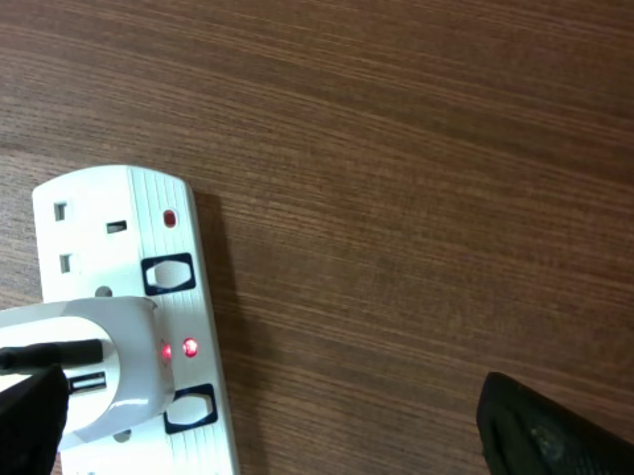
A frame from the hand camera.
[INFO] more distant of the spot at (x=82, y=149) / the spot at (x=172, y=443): spot at (x=82, y=149)
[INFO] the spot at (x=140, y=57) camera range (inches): 8.2
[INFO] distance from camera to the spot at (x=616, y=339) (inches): 7.9
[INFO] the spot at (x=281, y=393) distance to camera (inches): 7.4
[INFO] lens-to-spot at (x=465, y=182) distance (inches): 8.2
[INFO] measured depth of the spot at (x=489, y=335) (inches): 7.8
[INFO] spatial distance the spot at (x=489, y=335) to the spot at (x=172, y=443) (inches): 5.6
